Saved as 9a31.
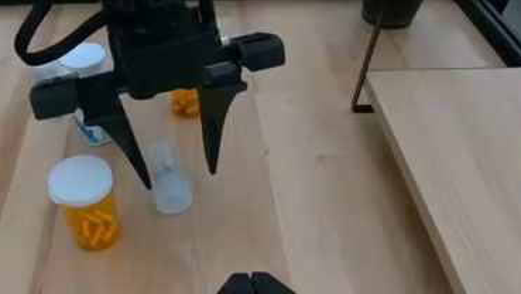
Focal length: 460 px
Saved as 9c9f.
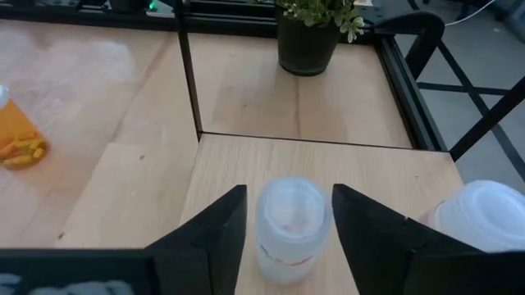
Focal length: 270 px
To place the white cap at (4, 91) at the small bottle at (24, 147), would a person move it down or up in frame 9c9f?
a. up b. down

b.

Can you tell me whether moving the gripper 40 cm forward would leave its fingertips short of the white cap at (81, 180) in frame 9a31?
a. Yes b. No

b.

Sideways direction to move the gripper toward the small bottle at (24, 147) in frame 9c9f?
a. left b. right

a.

